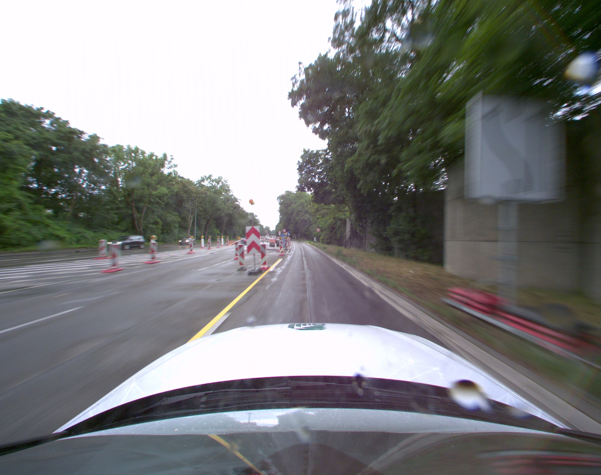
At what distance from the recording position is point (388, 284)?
637 centimetres

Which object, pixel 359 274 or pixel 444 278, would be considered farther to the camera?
pixel 359 274

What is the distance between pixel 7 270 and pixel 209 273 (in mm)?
9115

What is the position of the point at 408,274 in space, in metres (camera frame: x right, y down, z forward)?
(3.75, 1.27, 7.90)

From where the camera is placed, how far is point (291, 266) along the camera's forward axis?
12201 mm

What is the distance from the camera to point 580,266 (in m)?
5.48

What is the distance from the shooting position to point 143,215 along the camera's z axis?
112 feet

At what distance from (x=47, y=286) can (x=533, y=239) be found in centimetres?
1422

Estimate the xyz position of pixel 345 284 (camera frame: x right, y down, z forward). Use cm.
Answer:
(148, 150, 742)

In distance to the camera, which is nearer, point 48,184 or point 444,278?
point 444,278

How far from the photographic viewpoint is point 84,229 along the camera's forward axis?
94.9ft

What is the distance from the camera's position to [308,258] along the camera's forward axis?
16421 mm

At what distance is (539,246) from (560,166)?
201 cm

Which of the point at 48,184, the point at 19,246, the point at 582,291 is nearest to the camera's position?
the point at 582,291

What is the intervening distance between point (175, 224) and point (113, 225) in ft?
54.1

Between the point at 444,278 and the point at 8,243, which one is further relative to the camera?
the point at 8,243

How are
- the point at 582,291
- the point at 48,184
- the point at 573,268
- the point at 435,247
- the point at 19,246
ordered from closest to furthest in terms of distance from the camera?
the point at 582,291
the point at 573,268
the point at 435,247
the point at 19,246
the point at 48,184

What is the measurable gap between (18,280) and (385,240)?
18.9m

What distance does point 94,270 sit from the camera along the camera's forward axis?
1056cm

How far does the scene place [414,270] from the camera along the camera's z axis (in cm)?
876

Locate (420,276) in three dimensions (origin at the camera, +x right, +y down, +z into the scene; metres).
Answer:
(4.04, 1.30, 7.68)

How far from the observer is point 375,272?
840cm

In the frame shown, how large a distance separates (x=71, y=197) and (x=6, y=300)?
3278 cm
